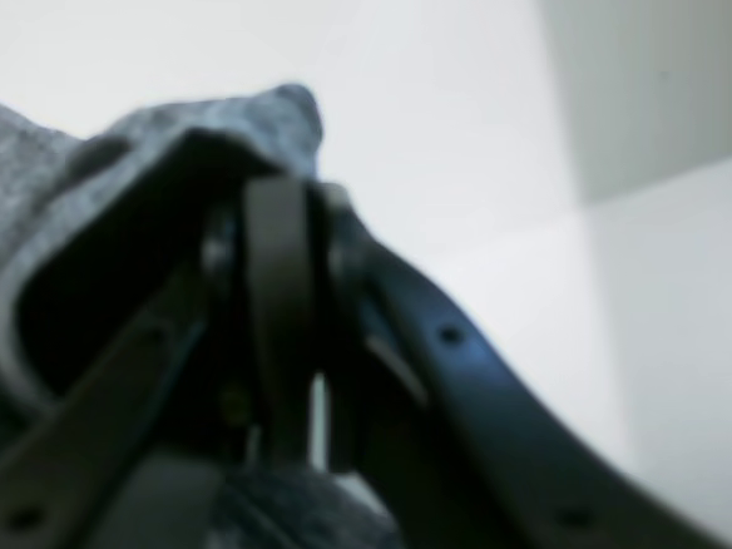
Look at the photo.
If I'm looking through this camera, how far away is the spot at pixel x=361, y=424? Round it. Write numbers in words.
=> nine centimetres
In this picture, how far from the camera is the spot at pixel x=247, y=48? Round it. Write numbers in words.
=> twenty-four centimetres
Is the spot at pixel x=362, y=425 nearer to the point the photo was taken from than the spot at pixel x=564, y=166?
=> yep
The spot at pixel x=4, y=204 vs the spot at pixel x=360, y=125: is the first one farther from the camera?
=> nope
